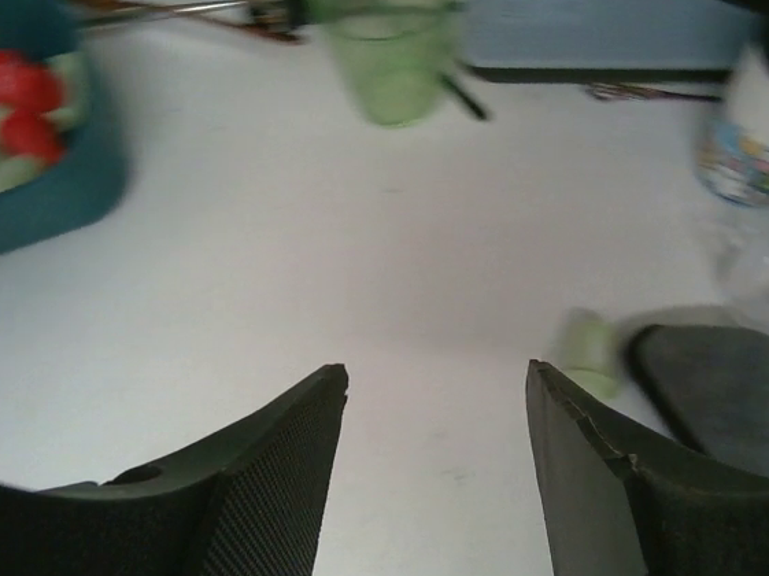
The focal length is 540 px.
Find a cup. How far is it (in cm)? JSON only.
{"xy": [394, 74], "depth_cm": 31.8}
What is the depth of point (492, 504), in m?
0.294
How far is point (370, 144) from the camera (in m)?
0.373
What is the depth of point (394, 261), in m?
0.344
